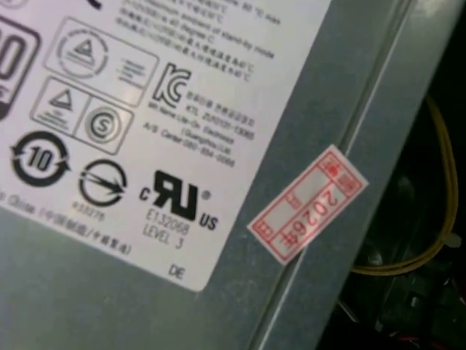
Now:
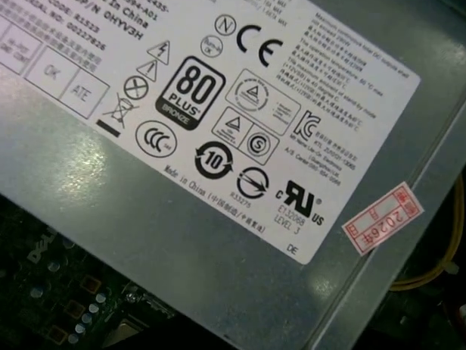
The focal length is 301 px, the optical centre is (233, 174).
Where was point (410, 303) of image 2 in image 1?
[419, 282]
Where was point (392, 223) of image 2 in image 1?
[322, 210]
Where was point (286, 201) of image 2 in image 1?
[156, 203]
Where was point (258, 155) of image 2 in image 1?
[105, 141]
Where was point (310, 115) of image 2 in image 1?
[174, 69]
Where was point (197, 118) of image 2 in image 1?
[7, 101]
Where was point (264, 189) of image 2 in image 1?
[121, 190]
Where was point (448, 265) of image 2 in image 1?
[449, 238]
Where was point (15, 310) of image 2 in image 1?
out of view
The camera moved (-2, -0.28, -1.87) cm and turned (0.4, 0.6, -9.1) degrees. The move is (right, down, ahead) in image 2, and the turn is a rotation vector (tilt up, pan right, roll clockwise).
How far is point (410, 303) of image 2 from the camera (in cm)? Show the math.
Same point in image 1: (419, 282)
Lens distortion: small
Without the rotation = (419, 282) rotated by (-0.4, -0.6, 9.1) degrees = (396, 311)
Shift in x = 396 - 410 = -14 px
Pixels from centre = 396 - 233 = 163 px
Depth = (focal length × move right - pixels from centre × move ahead) / shift = (301 × (-2) - 163 × (-1.87)) / (-14) = (-602 - (-304.81)) / (-14) = -297.19 / (-14) = 21.2 cm
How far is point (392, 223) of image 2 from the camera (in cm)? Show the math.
Same point in image 1: (322, 210)
Lens distortion: small
Without the rotation = (322, 210) rotated by (-0.4, -0.6, 9.1) degrees = (312, 225)
Shift in x = 312 - 392 = -80 px
Pixels from centre = 312 - 233 = 79 px
Depth = (focal length × move right - pixels from centre × move ahead) / shift = (301 × (-2) - 79 × (-1.87)) / (-80) = (-602 - (-147.73)) / (-80) = -454.27 / (-80) = 5.7 cm
